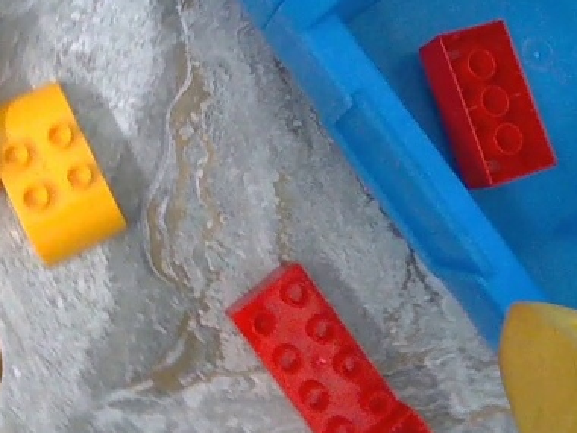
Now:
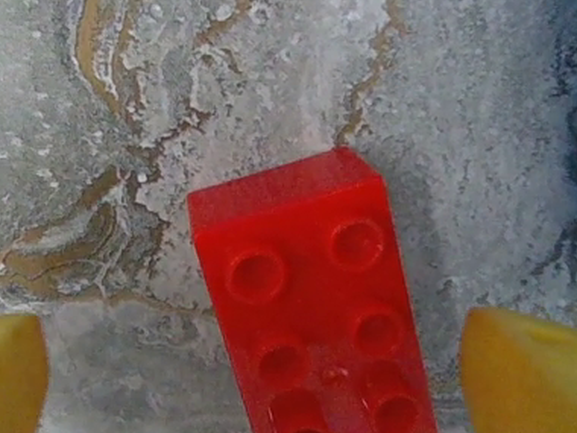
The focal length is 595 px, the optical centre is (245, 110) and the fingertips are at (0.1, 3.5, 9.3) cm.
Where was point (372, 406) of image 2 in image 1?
[341, 369]
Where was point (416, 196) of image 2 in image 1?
[328, 272]
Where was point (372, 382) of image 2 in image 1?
[337, 359]
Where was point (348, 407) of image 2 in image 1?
[333, 376]
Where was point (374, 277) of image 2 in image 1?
[313, 307]
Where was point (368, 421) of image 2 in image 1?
[346, 380]
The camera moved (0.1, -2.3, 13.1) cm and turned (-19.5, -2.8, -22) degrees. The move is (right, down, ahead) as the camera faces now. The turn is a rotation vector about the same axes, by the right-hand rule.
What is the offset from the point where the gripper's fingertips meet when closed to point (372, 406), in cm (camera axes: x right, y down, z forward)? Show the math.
Match in image 1: (341, 369)
Lens distortion: small
With the camera's turn undone = (341, 369) rotated by (19.5, 2.8, 22) degrees = (302, 177)
Disparity in y = 177 - 406 = -229 px
Pixels from centre = 177 - 110 = 67 px
Depth = (focal length × move down - pixels from centre × move ahead) / disparity = (595 × (-2.3) - 67 × 13.1) / (-229) = (-1368.5 - 877.7) / (-229) = -2246.2 / (-229) = 9.8 cm
Right of the camera = (x - centre x) × depth / focal length = (372 - 245) × 9.8 / 595 = 2.1 cm
Down from the camera = (y - centre y) × depth / focal length = (406 - 110) × 9.8 / 595 = 4.9 cm
Offset = (right, down, depth) - fingertips = (2.1, 4.9, 9.8) - (0.1, 3.5, 9.3) = (2.0, 1.4, 0.5) cm
If I closed now, would that point be between the fingertips? maybe
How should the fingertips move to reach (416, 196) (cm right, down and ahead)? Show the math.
Match in image 1: (328, 272)
Lens distortion: small
With the camera's turn undone = (328, 272) rotated by (19.5, 2.8, 22) degrees = (327, 95)
Disparity in y = 95 - 196 = -101 px
Pixels from centre = 95 - 110 = -15 px
Depth = (focal length × move down - pixels from centre × move ahead) / disparity = (595 × (-2.3) - (-15) × 13.1) / (-101) = (-1368.5 - (-196.5)) / (-101) = -1172 / (-101) = 11.6 cm
Right of the camera = (x - centre x) × depth / focal length = (416 - 245) × 11.6 / 595 = 3.3 cm
Down from the camera = (y - centre y) × depth / focal length = (196 - 110) × 11.6 / 595 = 1.7 cm
Offset = (right, down, depth) - fingertips = (3.3, 1.7, 11.6) - (0.1, 3.5, 9.3) = (3.2, -1.8, 2.3) cm
If I closed now, would that point be between the fingertips? no
